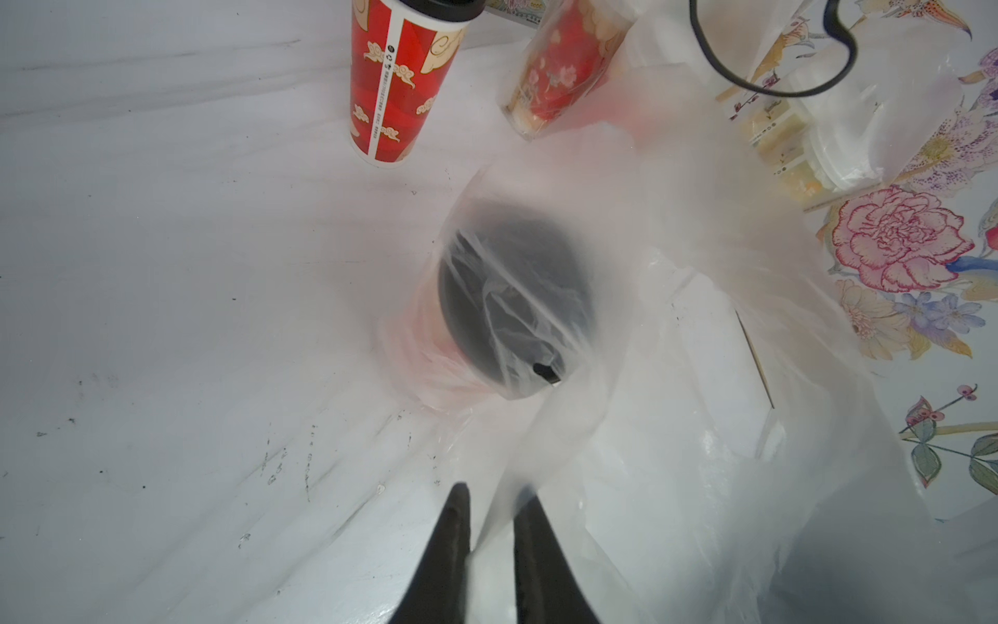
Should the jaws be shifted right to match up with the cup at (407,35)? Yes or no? no
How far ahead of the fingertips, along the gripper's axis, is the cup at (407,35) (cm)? 21
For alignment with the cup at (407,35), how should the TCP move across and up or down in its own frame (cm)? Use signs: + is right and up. -5, 13
